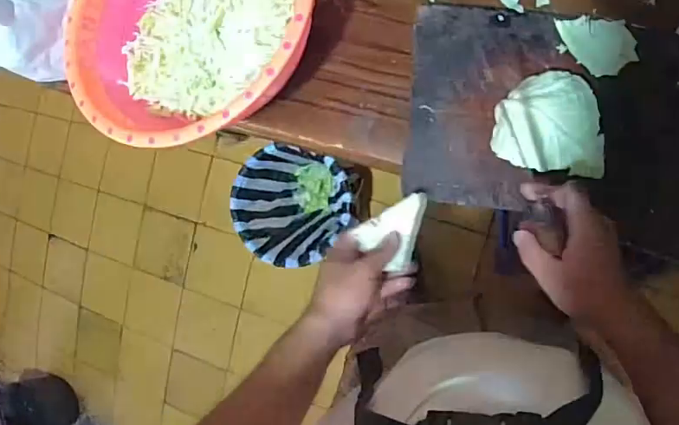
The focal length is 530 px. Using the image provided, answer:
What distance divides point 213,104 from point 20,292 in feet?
5.77

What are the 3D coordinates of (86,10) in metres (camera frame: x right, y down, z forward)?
(-0.325, -0.263, 0.594)

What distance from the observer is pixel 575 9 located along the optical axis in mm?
582

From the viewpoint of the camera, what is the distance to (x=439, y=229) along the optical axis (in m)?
1.35

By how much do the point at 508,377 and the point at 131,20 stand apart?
24.91 inches

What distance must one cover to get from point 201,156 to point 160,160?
0.17 metres

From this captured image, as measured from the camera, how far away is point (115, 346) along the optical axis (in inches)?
68.44

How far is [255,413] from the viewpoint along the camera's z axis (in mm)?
422

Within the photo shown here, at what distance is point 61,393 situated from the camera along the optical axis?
6.068ft

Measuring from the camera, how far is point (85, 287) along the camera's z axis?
175.4cm

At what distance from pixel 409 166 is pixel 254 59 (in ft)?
0.73

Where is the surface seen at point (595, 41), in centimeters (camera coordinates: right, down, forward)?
(29.9, -20.8, 55.6)

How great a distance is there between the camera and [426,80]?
614mm

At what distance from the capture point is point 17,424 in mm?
1765

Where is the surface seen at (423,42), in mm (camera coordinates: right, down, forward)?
(99, -206, 615)

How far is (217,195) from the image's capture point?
1.59m
